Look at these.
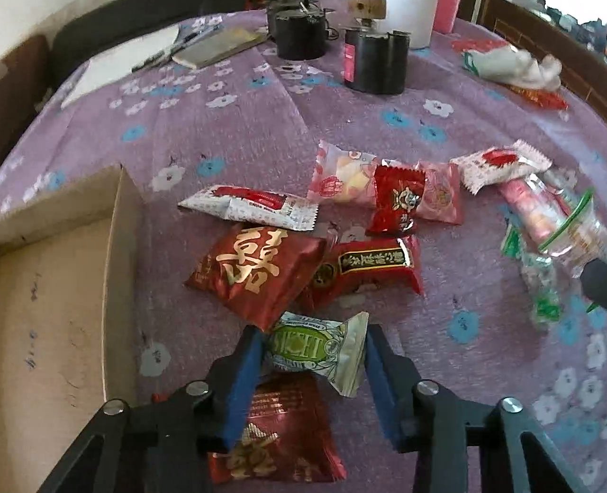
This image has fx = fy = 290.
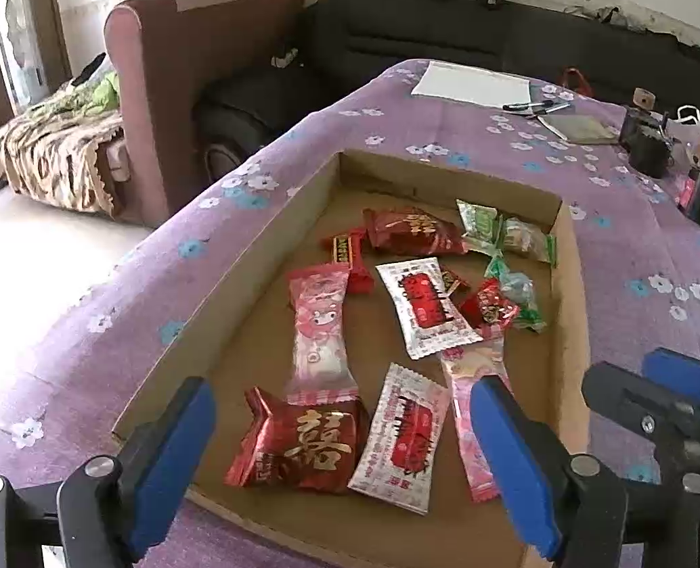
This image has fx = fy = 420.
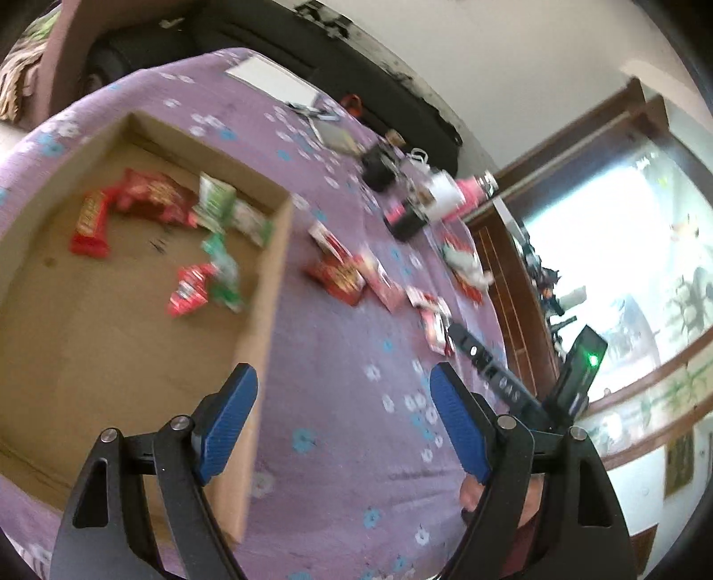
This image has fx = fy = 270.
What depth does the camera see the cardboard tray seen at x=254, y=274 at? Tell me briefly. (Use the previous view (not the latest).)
Its depth is about 265 mm.
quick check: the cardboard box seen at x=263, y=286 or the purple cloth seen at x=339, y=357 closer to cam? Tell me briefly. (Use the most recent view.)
Closer: the cardboard box
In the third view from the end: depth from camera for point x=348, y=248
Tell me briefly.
Depth: 136 mm.
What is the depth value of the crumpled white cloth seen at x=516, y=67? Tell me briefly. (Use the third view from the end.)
Estimated at 222 mm.
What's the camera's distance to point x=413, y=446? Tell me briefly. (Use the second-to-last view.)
Around 184 mm.
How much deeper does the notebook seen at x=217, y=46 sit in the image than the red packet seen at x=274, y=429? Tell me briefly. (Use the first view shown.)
Around 211 mm, I think.
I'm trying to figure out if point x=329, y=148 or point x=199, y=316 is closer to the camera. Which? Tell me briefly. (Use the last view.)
Point x=199, y=316 is closer.
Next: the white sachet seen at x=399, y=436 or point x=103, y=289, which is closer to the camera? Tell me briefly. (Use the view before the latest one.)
The white sachet seen at x=399, y=436 is nearer.
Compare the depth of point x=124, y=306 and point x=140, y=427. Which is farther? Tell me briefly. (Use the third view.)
Point x=124, y=306 is the farther one.
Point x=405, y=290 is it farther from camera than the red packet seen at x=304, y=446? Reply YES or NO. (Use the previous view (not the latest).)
YES
